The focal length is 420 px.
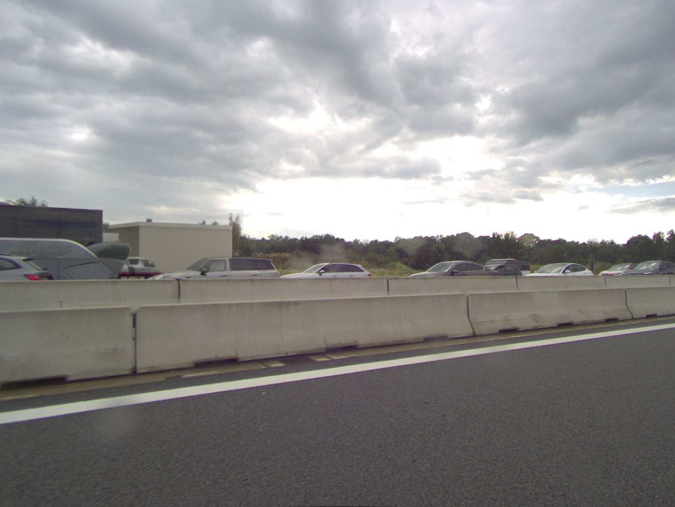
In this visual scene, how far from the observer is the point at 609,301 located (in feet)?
35.9

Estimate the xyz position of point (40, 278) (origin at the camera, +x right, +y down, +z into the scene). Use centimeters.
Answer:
(-606, 49, 863)

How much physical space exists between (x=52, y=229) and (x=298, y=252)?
47903mm

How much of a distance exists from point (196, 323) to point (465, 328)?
16.7 ft

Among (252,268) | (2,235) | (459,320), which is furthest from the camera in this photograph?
(2,235)

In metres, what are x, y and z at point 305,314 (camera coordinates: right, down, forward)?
(-0.50, 0.93, 6.61)

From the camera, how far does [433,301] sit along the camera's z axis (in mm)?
7946

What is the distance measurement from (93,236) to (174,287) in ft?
32.4

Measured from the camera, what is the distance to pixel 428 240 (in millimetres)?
73026

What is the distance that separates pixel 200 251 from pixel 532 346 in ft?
64.4

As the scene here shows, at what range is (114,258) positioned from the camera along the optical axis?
1778cm

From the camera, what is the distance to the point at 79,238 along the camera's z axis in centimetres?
1706

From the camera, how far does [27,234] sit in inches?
637

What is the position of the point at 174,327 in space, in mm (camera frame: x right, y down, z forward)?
(-2206, 961, 5682)

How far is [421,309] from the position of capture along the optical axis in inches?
307

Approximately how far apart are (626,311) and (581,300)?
1.92 meters

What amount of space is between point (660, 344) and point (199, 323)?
7.82 metres

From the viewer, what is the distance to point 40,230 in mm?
16472

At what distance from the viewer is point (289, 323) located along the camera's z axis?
6.50 m

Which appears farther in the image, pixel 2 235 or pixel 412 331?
pixel 2 235

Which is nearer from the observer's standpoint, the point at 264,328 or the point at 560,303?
the point at 264,328

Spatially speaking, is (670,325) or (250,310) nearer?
(250,310)

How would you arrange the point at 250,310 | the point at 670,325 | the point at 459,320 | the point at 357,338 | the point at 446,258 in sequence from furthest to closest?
the point at 446,258 → the point at 670,325 → the point at 459,320 → the point at 357,338 → the point at 250,310
